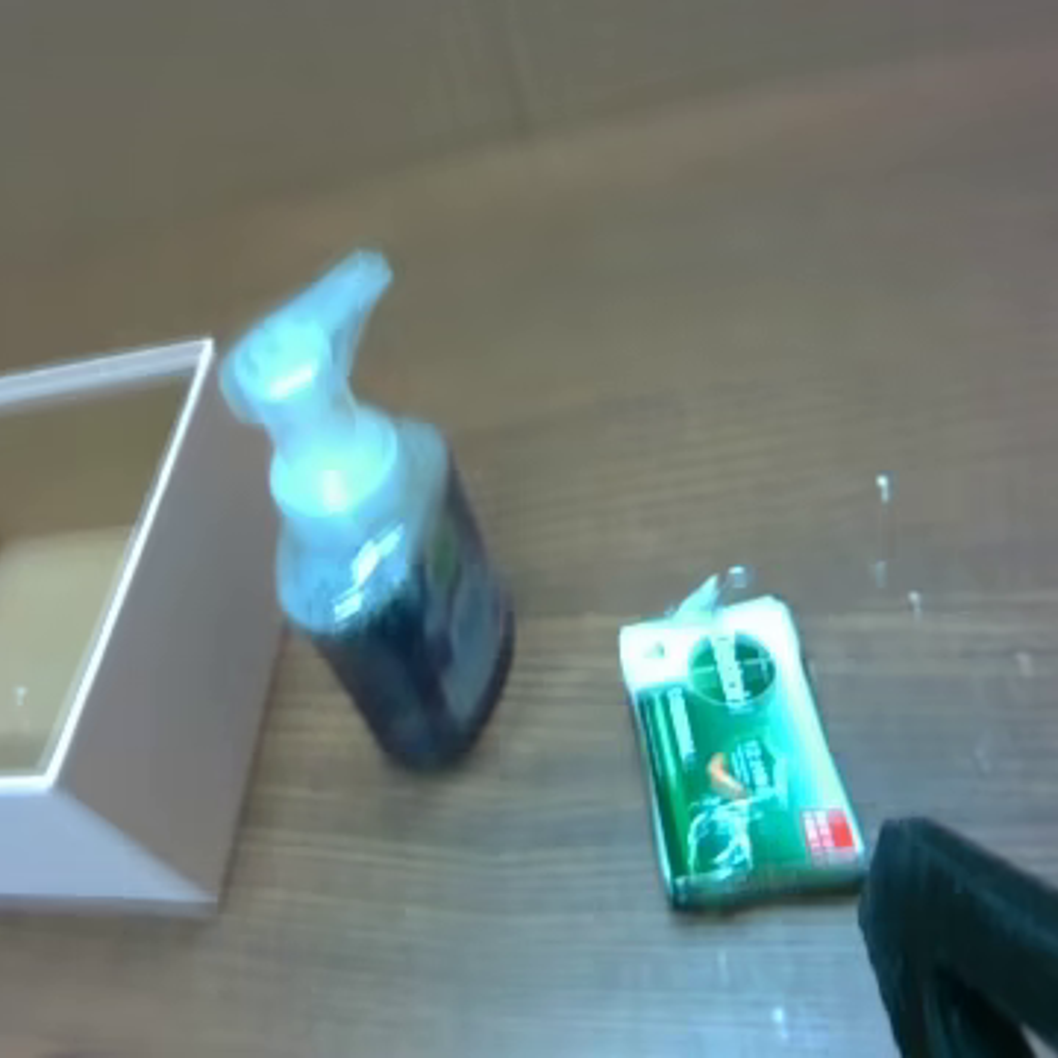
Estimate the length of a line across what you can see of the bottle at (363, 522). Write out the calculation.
Real span: about 6.1 cm
Opposite edges: (277, 553), (463, 487)
Apparent span = sqrt((463 - 277)^2 + (553 - 487)^2) = 197 px
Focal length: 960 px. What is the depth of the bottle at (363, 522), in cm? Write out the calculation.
Distance = focal length * real span / apparent span = 960 * 6.1 / 197 = 29.7 cm
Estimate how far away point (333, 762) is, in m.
0.358
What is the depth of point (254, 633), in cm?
38.3
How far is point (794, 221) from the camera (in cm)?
47.5
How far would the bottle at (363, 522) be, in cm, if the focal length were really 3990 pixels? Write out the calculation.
Distance = focal length * real span / apparent span = 3990 * 6.1 / 197 = 123.5 cm
